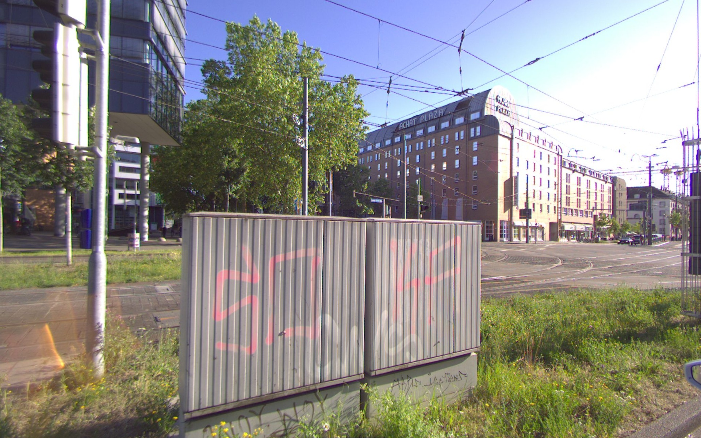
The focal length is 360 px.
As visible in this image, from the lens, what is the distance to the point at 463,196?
72.4 m

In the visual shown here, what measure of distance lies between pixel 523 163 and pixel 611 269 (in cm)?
6478

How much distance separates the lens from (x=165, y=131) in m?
34.2

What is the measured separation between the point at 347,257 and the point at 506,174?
73716 millimetres

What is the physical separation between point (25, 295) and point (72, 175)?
230 inches

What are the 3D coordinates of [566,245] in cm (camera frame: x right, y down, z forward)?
(2310, 245, 3894)

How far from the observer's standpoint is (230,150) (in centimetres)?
2555

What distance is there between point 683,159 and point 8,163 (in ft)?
92.0

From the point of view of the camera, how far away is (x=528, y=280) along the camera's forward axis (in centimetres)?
1171

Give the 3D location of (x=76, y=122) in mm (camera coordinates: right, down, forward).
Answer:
(-3035, -1051, 3950)

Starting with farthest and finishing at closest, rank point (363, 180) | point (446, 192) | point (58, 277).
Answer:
point (446, 192), point (363, 180), point (58, 277)

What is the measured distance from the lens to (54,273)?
33.6 feet

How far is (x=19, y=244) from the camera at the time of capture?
24132mm

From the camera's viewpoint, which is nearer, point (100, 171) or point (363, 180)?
point (100, 171)

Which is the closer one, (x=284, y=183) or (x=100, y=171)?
(x=100, y=171)

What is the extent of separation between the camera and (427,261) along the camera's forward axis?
2.81m

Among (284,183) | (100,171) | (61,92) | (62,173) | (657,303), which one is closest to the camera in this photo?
(61,92)

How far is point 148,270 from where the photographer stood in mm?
12147

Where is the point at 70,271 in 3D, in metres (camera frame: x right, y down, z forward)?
(-8.96, 1.50, 11.39)

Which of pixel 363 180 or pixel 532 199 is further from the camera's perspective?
pixel 532 199

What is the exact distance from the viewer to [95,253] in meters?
3.74

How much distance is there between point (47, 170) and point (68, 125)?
12.0m

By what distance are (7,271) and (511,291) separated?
14344 mm
